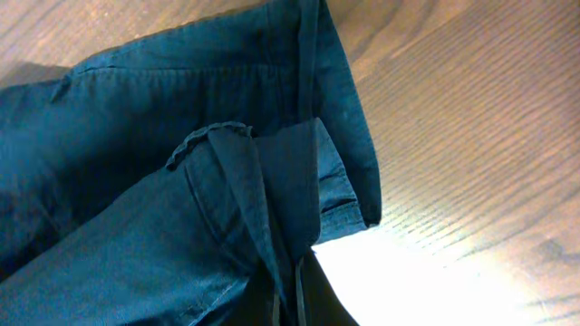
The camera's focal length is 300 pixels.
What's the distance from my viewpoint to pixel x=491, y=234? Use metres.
0.226 metres
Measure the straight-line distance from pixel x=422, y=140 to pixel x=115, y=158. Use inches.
10.1 inches
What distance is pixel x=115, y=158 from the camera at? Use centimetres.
25.7 centimetres
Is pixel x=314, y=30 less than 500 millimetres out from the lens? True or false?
True
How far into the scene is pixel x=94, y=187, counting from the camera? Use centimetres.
26.4 centimetres
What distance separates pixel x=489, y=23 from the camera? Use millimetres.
203 millimetres
